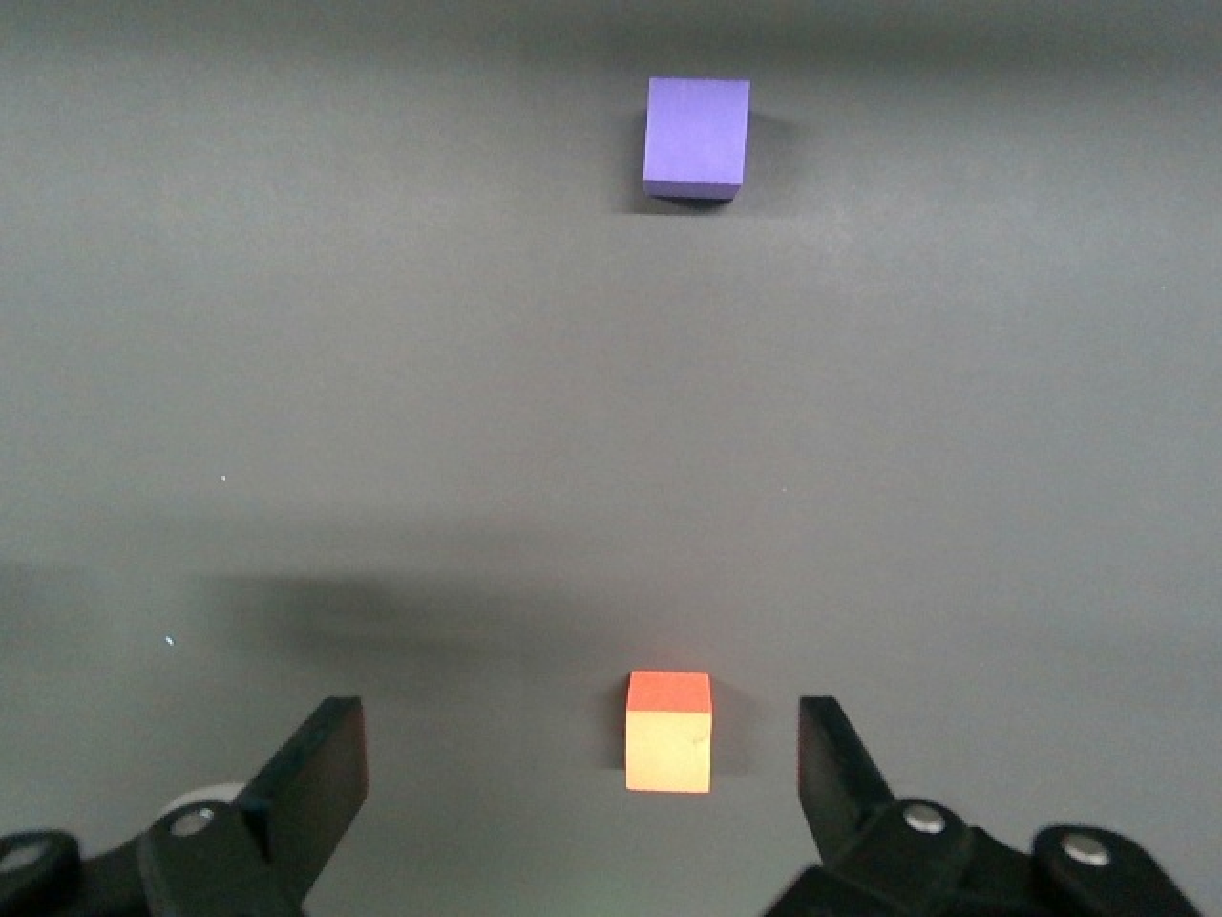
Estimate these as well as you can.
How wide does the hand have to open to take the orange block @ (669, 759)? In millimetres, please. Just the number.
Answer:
60
